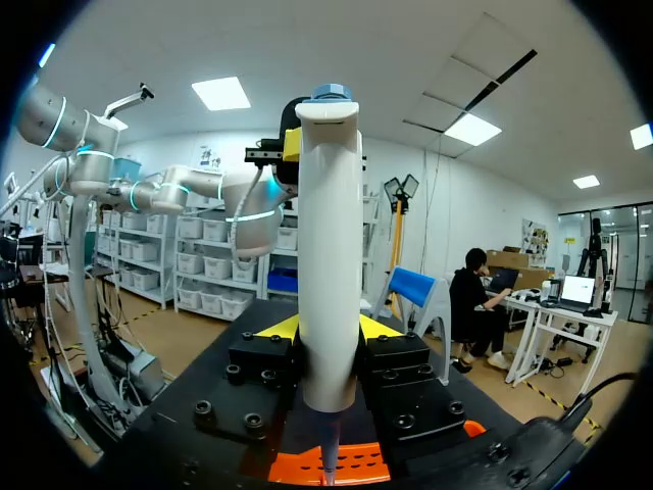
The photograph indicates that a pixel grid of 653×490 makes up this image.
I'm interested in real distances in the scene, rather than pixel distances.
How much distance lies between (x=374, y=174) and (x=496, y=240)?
2.441 meters

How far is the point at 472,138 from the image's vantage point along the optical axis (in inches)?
85.40

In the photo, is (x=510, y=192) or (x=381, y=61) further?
(x=510, y=192)

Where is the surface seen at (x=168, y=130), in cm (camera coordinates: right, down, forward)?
(-272.2, -181.7, 250.8)

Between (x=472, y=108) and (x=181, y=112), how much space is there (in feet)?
12.129

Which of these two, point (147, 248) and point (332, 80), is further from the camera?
point (147, 248)

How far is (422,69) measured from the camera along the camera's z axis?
133.3cm

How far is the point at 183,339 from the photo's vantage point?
5.106 feet

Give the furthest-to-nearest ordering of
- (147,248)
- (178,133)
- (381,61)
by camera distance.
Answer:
(178,133) > (147,248) > (381,61)

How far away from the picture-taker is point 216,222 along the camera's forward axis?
7.123ft

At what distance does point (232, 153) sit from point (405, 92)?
2.408m

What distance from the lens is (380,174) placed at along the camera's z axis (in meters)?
2.821

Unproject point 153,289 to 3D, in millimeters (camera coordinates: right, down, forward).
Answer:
(-2569, 740, 2270)

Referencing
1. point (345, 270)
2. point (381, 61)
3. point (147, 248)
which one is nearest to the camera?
point (345, 270)

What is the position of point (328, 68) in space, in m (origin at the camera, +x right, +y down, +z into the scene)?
(-0.026, -1.569, 1.544)

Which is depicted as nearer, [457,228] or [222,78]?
[222,78]

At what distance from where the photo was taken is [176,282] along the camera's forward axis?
2.101m

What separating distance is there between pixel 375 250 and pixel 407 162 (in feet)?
4.784

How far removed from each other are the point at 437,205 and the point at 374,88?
1884 millimetres

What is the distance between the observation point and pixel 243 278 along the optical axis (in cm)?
224.0

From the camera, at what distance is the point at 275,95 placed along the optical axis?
199.4cm

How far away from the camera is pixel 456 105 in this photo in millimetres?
1694

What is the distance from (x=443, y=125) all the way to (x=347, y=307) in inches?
112.48
